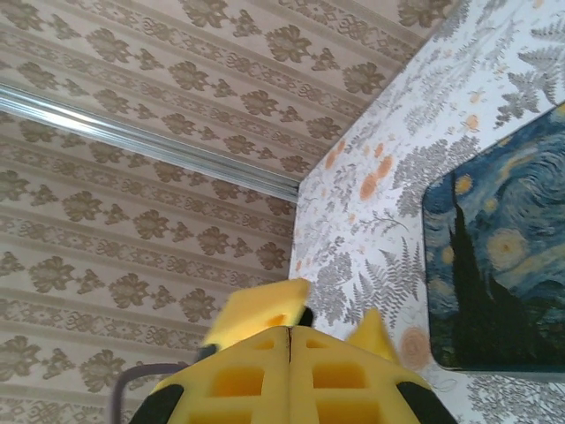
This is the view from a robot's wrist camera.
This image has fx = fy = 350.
Question: From this vantage point, how far off is the painted blue box at pixel <494, 266>?
Answer: Maybe 0.187 m.

Question: From this vantage point, how far off is the point at <45, 253>?
Answer: Maybe 0.635 m.

Question: From this vantage point, how far off is the point at <305, 389>?
Answer: Maybe 0.062 m.

Question: From this vantage point, how far off is the point at <17, 150>?
Answer: Maybe 0.685 m.

Question: From this vantage point, how far off is the point at <357, 64>?
Answer: Maybe 0.553 m.

